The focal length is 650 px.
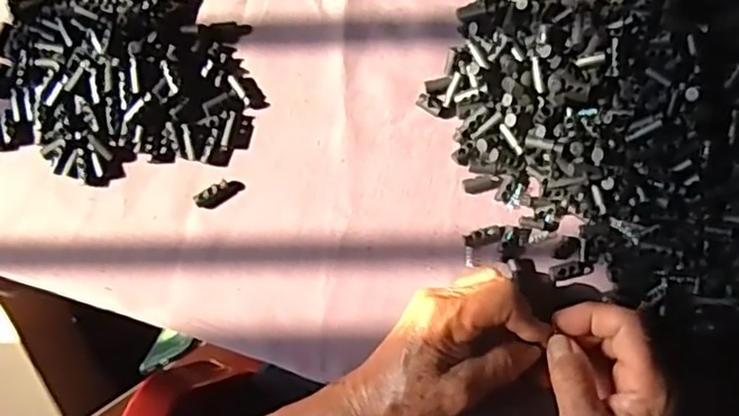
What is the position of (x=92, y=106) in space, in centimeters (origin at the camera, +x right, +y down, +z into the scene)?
(-18.3, -6.7, 43.7)

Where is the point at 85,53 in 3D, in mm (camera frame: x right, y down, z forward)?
(-190, -104, 444)

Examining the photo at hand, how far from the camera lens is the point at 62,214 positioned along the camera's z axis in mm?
444

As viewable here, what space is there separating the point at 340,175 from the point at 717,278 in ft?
0.817

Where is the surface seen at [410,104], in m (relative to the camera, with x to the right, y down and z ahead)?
(0.028, -0.071, 0.445)

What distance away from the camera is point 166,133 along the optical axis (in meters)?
0.440

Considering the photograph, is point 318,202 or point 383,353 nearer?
point 383,353

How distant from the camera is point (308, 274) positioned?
0.428 m

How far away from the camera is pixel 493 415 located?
0.413 m

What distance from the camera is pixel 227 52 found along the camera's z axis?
0.457 metres

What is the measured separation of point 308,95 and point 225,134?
6.3 centimetres

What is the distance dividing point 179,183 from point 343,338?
15.1cm

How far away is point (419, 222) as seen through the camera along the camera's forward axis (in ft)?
1.415

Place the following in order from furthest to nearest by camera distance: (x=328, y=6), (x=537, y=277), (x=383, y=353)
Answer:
(x=328, y=6)
(x=537, y=277)
(x=383, y=353)

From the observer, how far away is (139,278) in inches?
17.12

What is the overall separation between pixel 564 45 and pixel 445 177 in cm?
11.6

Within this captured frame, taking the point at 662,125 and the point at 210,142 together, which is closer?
the point at 662,125

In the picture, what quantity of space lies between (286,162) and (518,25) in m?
0.180

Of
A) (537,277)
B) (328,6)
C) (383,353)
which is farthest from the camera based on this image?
(328,6)

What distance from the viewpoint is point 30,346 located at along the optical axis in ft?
2.657

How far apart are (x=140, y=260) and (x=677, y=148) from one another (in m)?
0.353

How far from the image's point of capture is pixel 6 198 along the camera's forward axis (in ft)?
1.495
